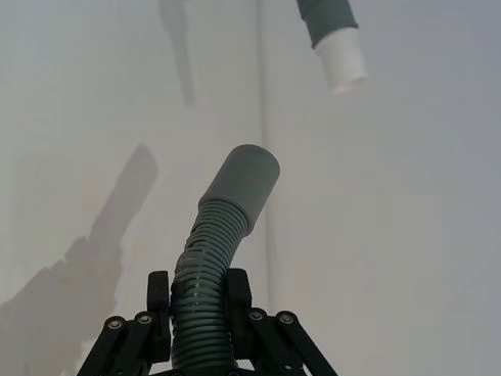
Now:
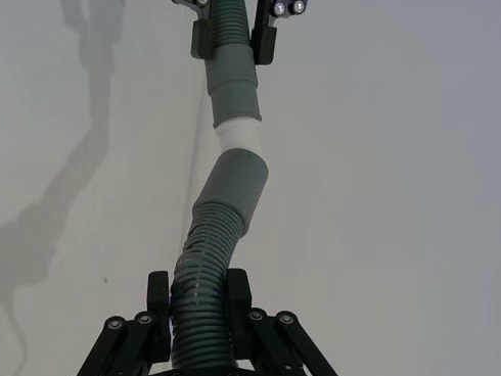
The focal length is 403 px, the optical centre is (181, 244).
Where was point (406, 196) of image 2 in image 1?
[476, 99]
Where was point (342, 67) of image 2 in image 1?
out of view
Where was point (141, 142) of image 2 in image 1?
[216, 95]
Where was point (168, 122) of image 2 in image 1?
[233, 73]
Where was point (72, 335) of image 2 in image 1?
hidden
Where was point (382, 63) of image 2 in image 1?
out of view
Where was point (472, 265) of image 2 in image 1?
out of view
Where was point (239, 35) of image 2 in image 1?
out of view
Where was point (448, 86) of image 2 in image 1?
out of view
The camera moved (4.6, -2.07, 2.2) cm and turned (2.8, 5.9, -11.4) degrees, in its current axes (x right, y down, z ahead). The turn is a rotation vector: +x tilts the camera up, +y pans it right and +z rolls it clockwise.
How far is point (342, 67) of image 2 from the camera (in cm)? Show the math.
In image 1: out of view, so can't triangulate
Depth ≈ 46.9 cm
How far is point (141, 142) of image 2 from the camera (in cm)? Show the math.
In image 1: (216, 95)
Lens distortion: small
With the camera's turn undone = (216, 95) rotated by (-2.8, -5.9, 11.4) degrees = (201, 123)
Parallax in x = 201 - 141 = 60 px
Pixels from centre = 201 - 181 = 20 px
Depth = (focal length × move right - pixels from centre × move ahead) / parallax = (403 × 4.6 - 20 × 2.2) / 60 = (1853.8 - 44) / 60 = 1809.8 / 60 = 30.2 cm
